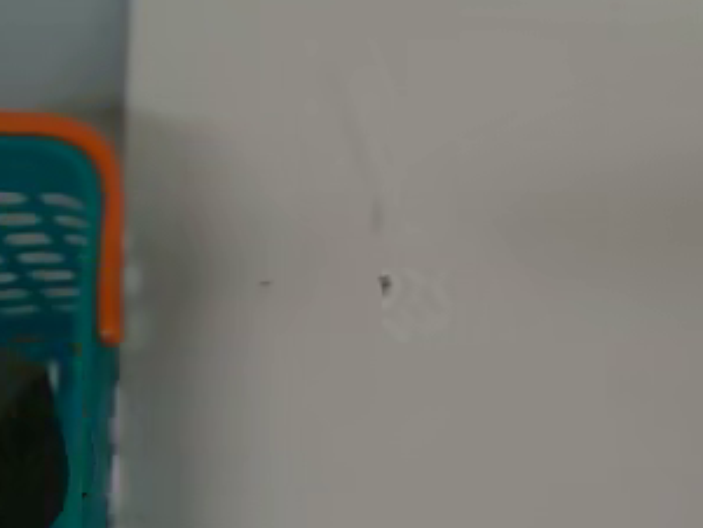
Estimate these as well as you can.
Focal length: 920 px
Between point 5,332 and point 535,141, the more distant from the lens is point 5,332.
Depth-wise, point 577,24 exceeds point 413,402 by 90 mm.
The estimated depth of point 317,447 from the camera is 418 mm.
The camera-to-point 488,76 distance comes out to 503 mm.
